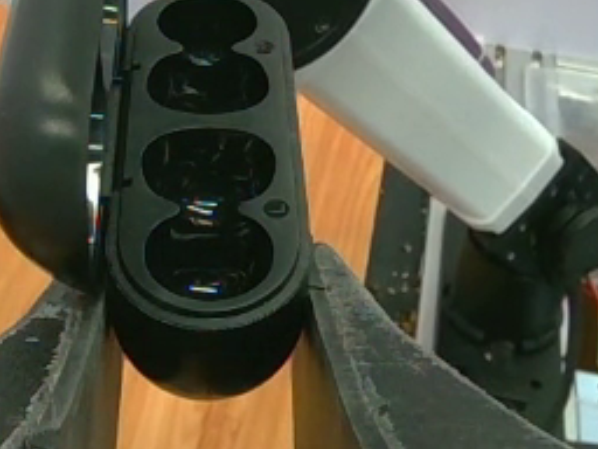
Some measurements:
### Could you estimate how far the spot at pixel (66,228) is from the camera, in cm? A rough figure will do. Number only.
11

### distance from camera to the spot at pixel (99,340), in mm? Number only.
107

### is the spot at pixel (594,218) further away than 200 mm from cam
Yep.

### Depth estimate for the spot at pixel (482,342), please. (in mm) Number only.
581

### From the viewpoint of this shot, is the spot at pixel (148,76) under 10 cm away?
Nope.

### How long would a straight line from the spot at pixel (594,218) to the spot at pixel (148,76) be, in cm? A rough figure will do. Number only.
40

